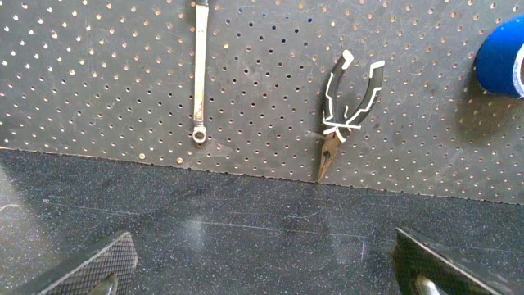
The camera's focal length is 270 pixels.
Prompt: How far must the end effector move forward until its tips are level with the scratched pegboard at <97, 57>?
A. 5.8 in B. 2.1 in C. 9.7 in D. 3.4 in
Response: C. 9.7 in

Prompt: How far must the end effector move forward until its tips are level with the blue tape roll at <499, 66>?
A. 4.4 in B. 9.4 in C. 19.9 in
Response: B. 9.4 in

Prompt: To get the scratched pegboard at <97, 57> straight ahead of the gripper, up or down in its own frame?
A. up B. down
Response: A. up

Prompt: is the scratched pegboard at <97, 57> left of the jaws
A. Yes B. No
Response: A. Yes

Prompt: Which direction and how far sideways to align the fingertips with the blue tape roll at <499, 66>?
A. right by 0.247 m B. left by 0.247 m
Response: A. right by 0.247 m

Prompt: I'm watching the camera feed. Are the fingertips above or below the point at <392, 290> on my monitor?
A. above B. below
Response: A. above

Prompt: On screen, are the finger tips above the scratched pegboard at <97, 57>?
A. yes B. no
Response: B. no

